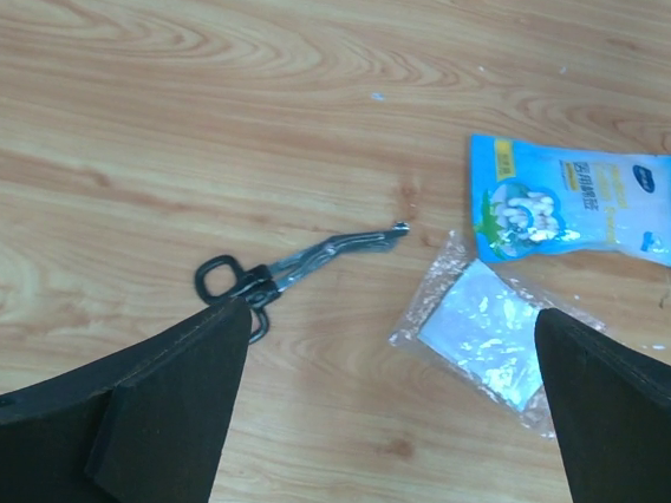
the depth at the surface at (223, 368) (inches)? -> 5.2in
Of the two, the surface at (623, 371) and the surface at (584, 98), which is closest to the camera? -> the surface at (623, 371)
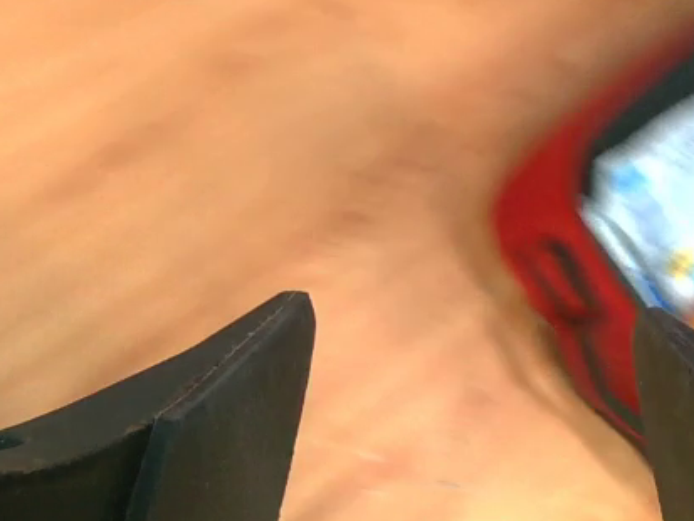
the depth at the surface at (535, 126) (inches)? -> 14.6in
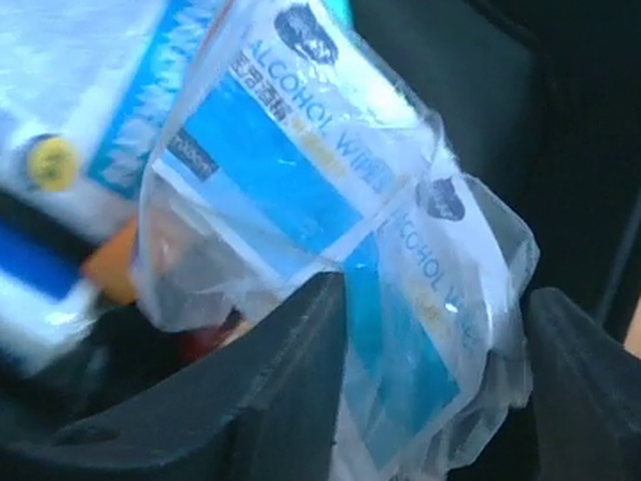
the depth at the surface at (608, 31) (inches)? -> 11.0in
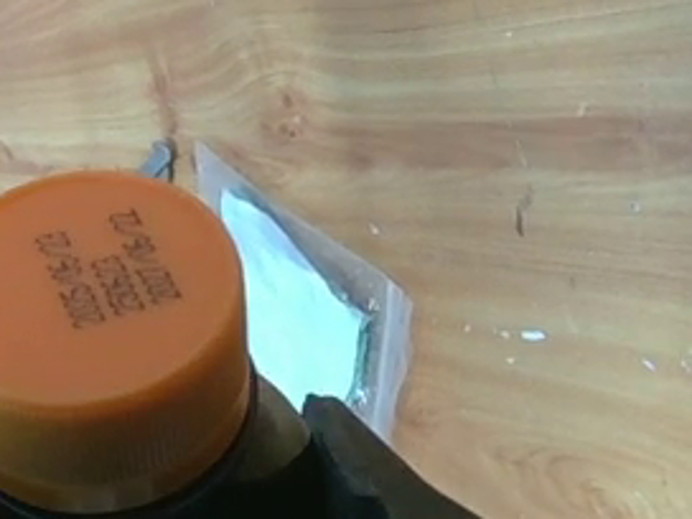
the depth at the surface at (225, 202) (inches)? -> 16.6in
